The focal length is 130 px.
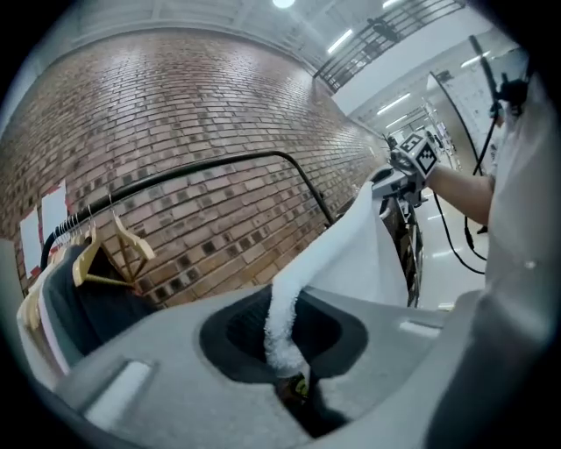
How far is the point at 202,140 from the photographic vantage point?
585mm

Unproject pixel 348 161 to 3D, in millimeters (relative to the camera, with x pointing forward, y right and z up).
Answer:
(1511, 878, 773)

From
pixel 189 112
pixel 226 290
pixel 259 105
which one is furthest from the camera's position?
pixel 259 105

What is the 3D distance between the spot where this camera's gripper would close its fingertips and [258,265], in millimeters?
525

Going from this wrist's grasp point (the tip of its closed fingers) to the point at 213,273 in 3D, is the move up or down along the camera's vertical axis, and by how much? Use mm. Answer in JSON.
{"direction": "down", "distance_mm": 159}

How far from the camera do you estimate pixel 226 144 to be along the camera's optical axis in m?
0.66

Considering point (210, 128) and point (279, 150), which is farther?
point (279, 150)

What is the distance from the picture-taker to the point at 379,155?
310.8 centimetres

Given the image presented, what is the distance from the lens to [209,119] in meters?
0.63

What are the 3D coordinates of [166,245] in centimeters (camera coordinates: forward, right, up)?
(41.7, -44.4, -9.5)

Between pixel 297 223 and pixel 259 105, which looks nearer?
pixel 297 223

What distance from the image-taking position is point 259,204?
681mm

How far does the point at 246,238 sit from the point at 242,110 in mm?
917

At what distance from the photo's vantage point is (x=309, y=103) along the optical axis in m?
1.47

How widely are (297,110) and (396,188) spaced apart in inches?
58.71

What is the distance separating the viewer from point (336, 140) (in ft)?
4.92

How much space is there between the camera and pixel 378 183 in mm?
262

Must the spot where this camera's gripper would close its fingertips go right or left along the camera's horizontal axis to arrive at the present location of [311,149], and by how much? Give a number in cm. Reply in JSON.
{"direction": "right", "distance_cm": 27.6}

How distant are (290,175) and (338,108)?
2965 mm

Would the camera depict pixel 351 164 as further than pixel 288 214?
Yes

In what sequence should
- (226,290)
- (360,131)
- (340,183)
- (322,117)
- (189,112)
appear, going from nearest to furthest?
(226,290), (189,112), (340,183), (322,117), (360,131)

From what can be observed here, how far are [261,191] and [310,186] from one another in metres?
0.27

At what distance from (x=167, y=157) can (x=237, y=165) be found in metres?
0.35

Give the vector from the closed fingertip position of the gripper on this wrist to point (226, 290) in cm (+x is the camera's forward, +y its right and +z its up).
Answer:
(38.8, -23.4, -23.8)

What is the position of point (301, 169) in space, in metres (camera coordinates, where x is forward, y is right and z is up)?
(0.602, 0.104, 0.249)

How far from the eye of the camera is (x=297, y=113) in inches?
46.23

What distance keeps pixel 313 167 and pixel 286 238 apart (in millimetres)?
673
